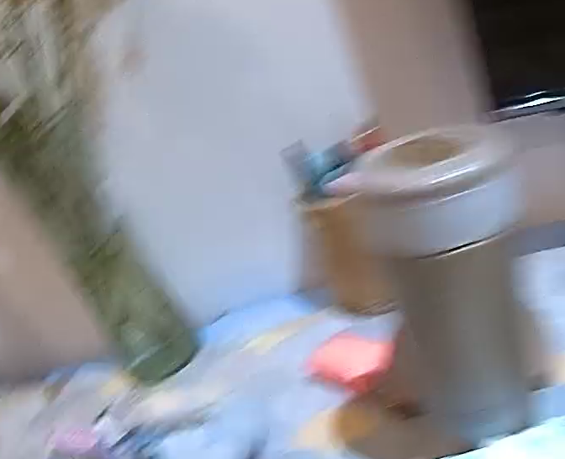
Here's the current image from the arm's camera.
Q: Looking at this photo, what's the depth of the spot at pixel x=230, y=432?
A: roughly 14.2 inches
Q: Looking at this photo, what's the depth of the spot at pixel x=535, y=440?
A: roughly 8.5 inches
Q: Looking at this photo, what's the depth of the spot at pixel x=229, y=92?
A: roughly 19.0 inches
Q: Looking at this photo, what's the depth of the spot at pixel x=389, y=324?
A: roughly 17.3 inches
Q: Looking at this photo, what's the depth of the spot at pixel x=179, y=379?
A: roughly 19.5 inches
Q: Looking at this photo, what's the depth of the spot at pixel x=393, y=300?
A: roughly 9.1 inches
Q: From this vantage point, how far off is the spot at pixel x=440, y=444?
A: roughly 10.4 inches
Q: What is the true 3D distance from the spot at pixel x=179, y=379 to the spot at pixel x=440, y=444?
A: roughly 11.9 inches
